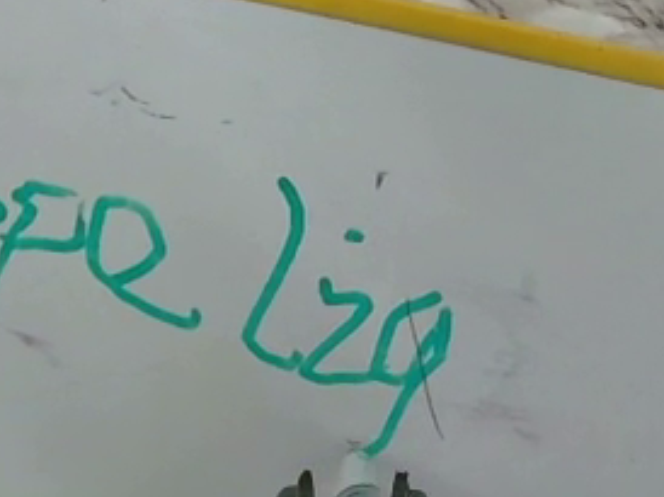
Input: Find the distance between pixel (x=49, y=270) and the camera. Tell me briefly.
Output: Pixel (x=49, y=270) sits about 19.8 cm away.
Input: Find the distance between pixel (x=456, y=132) and the camera. Tell me briefly.
Output: Pixel (x=456, y=132) sits about 18.2 cm away.
Input: Find the distance between pixel (x=88, y=127) and the camera. Tell me briefly.
Output: Pixel (x=88, y=127) sits about 18.9 cm away.
Input: Find the distance between pixel (x=570, y=493) and the camera. Tell me briefly.
Output: Pixel (x=570, y=493) sits about 20.0 cm away.
